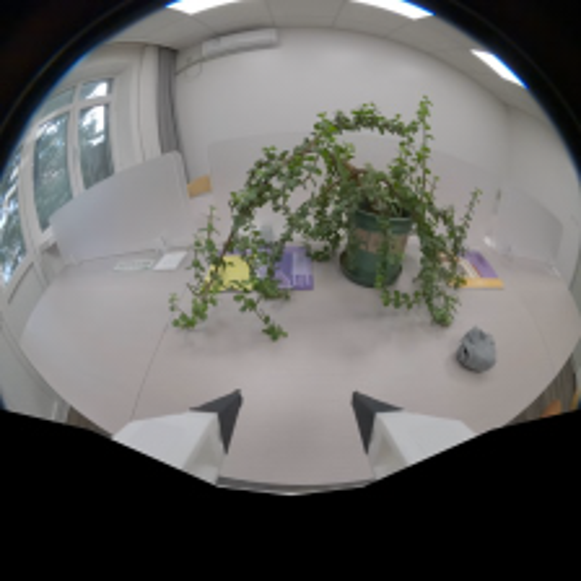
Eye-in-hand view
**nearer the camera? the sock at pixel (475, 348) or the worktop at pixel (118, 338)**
The sock.

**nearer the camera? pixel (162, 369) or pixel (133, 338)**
Pixel (162, 369).

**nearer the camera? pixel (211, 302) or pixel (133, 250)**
Pixel (211, 302).

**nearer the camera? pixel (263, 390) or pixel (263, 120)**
Pixel (263, 390).

